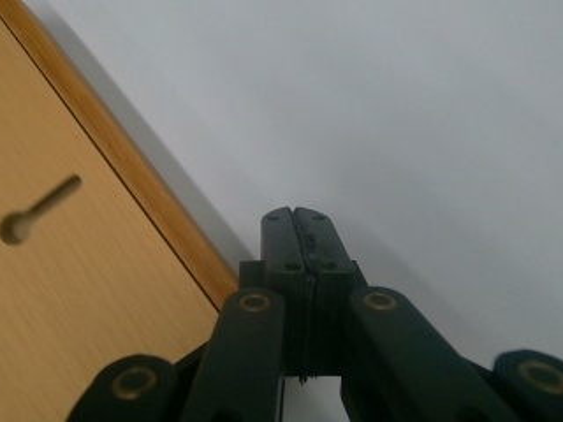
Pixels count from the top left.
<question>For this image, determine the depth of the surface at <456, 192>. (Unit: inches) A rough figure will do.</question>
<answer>6 in</answer>
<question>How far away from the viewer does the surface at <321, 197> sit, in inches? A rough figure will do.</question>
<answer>6 in</answer>
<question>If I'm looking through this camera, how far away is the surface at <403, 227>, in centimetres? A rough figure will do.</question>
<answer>14 cm</answer>
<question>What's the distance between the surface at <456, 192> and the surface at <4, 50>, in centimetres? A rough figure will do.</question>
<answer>17 cm</answer>
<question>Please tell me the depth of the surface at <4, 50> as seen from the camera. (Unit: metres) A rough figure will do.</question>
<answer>0.13 m</answer>
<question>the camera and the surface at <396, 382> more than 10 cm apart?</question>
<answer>no</answer>
